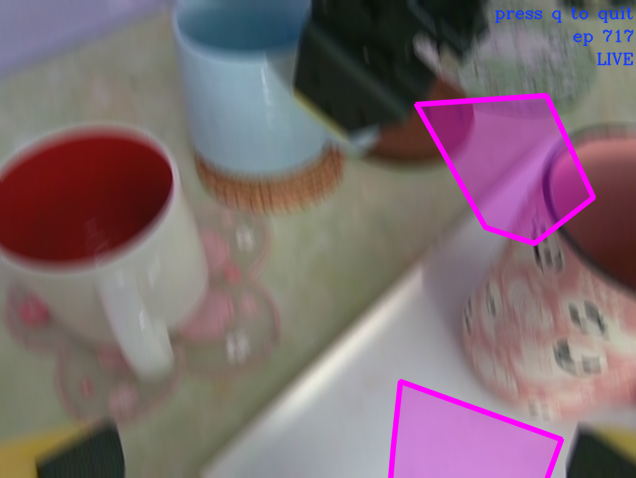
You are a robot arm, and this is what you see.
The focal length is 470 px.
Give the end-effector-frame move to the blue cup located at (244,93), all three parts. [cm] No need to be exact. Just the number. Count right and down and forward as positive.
[-6, -3, 21]
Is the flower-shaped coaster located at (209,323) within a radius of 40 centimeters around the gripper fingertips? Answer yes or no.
Yes
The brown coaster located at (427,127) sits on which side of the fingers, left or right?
right
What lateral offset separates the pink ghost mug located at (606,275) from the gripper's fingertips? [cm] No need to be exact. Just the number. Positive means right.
8
